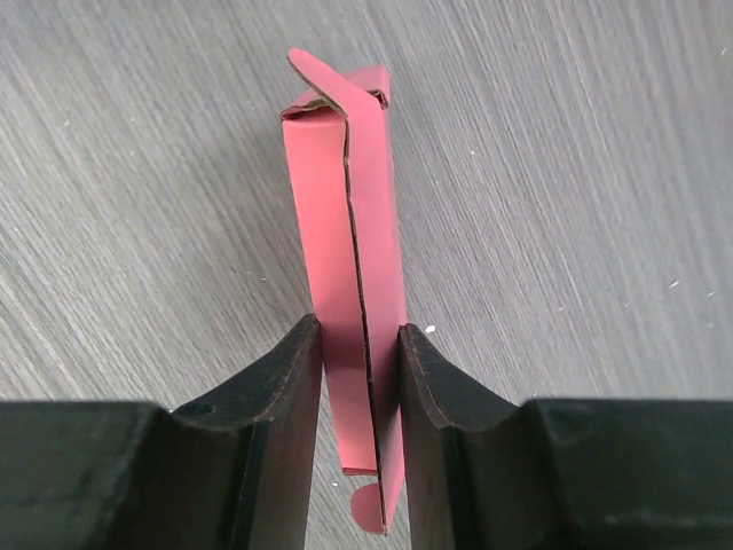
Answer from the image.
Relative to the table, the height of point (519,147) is 0.000 m.
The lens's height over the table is 0.217 m.
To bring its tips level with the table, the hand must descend 0.076 m.
